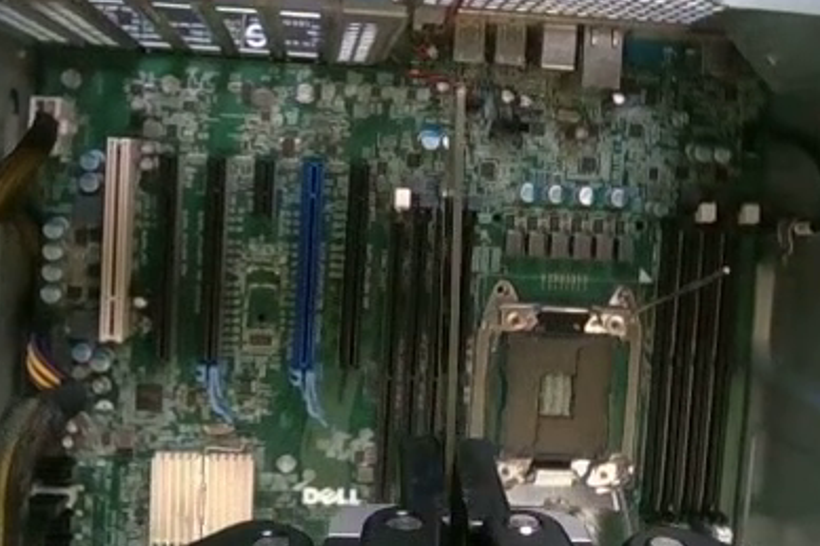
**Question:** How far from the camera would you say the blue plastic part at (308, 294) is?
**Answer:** Estimated at 35.9 cm.

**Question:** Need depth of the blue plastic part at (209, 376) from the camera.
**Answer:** Close to 35.8 cm.

